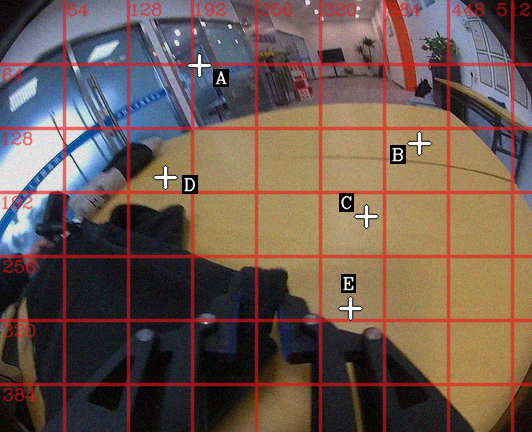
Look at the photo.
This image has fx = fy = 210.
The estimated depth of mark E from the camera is 13.5 centimetres.
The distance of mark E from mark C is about 10.2 centimetres.
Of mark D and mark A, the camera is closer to mark D.
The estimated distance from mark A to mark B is 321.8 centimetres.
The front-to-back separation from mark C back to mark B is 6.1 centimetres.
